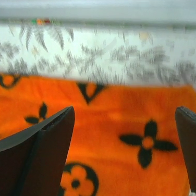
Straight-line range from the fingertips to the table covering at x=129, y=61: 93 millimeters.
